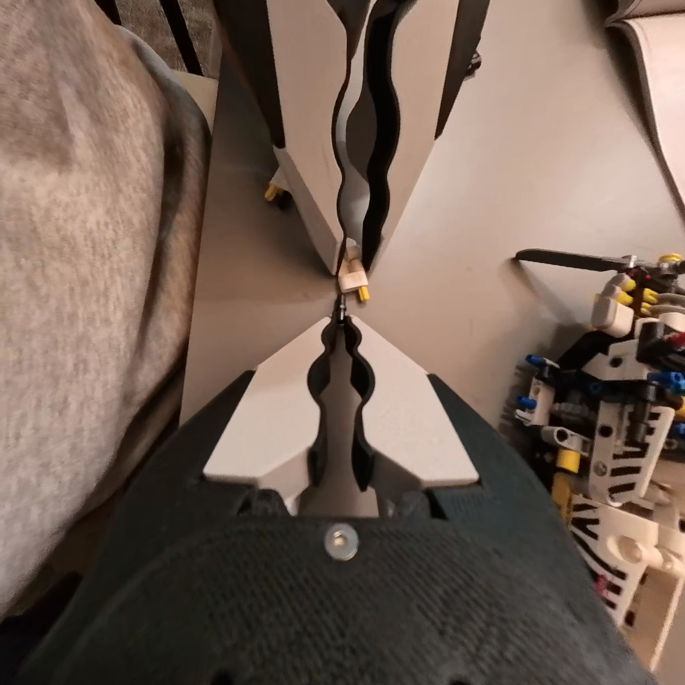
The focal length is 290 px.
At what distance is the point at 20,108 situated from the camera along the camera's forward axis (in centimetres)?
10.0

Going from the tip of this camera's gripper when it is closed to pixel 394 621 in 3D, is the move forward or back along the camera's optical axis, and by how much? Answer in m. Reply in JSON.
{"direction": "back", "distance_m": 0.111}

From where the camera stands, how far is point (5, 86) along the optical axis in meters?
0.096

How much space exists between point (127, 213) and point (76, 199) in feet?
0.054

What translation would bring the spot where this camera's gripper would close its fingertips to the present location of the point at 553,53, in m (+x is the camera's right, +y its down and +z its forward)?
(0.147, -0.186, 0.047)

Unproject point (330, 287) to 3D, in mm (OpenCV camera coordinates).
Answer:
(-7, -31, 159)

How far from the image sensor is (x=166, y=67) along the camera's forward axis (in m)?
0.181

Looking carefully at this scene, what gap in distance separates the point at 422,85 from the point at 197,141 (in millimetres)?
127

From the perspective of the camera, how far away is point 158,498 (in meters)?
0.060

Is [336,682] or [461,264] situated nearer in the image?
[336,682]

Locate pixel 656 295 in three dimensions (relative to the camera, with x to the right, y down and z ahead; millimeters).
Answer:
(150, -22, 137)

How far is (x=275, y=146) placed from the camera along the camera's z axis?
109mm

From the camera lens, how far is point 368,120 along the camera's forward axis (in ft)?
0.439

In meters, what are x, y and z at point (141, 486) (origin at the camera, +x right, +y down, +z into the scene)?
(-0.043, 0.031, 0.062)

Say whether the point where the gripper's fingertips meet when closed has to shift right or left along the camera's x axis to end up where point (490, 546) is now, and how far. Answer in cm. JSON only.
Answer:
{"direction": "right", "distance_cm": 2.6}

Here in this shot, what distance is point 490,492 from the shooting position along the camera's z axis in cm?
6.1

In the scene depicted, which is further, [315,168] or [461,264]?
[461,264]

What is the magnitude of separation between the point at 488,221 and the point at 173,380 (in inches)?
8.22

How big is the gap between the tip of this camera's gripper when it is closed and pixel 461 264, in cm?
7.9

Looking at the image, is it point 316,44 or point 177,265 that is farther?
point 177,265

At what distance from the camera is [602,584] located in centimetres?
10.5

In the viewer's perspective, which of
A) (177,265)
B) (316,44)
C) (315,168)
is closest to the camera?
(316,44)

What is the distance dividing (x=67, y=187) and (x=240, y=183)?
2.99 inches

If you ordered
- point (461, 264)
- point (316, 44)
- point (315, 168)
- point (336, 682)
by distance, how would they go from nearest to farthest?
point (336, 682)
point (316, 44)
point (315, 168)
point (461, 264)

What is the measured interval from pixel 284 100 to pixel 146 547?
0.423 feet

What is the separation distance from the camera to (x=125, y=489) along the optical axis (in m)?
0.185

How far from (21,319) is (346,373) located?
12.8cm
